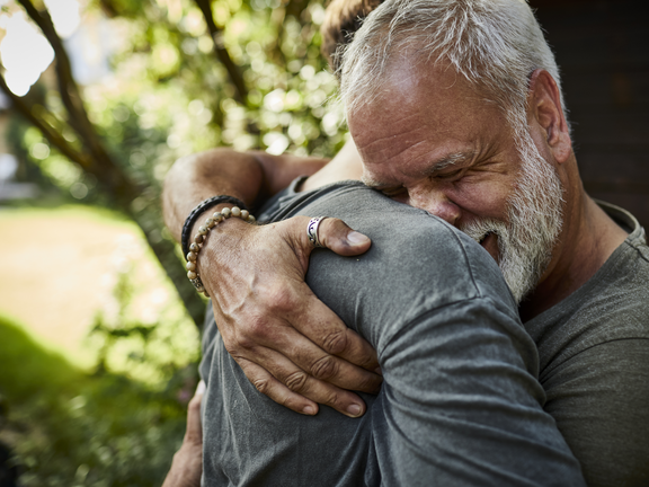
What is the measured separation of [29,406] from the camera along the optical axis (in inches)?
160

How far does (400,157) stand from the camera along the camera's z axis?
1.27 m

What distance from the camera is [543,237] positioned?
4.36ft

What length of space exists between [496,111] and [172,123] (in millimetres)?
3469

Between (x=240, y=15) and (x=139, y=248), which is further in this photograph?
(x=139, y=248)

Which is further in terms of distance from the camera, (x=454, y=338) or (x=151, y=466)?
(x=151, y=466)

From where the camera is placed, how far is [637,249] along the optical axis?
1.28 meters

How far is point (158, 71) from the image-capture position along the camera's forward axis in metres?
4.50

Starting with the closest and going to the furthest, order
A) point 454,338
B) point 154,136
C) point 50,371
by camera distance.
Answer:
point 454,338 → point 154,136 → point 50,371

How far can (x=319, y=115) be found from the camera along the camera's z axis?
303 cm

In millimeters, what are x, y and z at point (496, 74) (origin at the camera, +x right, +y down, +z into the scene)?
(437, -428, 1266)

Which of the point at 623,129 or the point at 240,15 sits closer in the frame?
the point at 623,129

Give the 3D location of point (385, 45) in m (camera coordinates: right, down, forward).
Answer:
(0.15, -0.48, 1.23)

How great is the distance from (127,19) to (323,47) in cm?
287

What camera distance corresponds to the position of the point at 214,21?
364 centimetres

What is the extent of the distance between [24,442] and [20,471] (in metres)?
0.19

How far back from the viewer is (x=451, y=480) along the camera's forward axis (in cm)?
74

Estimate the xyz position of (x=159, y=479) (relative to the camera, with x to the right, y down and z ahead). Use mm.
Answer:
(-1003, 1437, 3111)

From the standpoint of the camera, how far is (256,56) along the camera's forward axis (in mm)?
3874

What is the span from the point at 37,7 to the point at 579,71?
10.9 ft

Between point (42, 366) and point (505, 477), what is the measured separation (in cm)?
570

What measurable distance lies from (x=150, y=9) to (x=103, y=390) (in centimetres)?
309

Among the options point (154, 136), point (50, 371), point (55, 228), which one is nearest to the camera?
point (154, 136)
